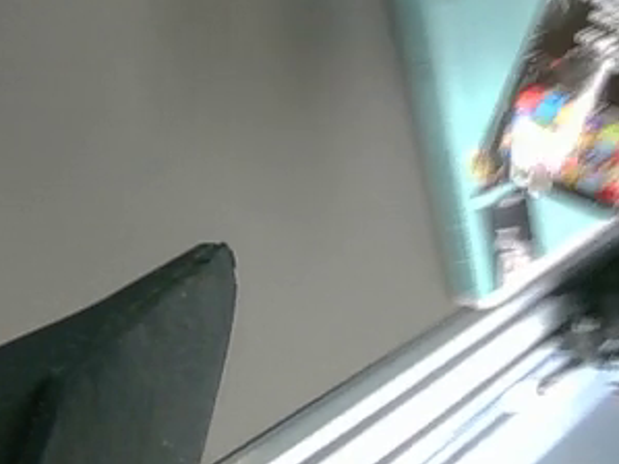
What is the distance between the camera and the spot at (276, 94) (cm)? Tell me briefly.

The camera sees the spot at (276, 94) at a depth of 36.4 cm.

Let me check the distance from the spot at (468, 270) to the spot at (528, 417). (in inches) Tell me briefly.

The estimated distance from the spot at (528, 417) to the spot at (468, 270) is 6.0 in.

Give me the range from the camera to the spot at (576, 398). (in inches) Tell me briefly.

The spot at (576, 398) appears at a camera distance of 23.1 in.

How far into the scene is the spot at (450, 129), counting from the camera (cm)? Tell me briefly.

The camera is separated from the spot at (450, 129) by 41.6 cm.

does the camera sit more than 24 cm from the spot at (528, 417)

yes

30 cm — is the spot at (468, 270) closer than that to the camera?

no

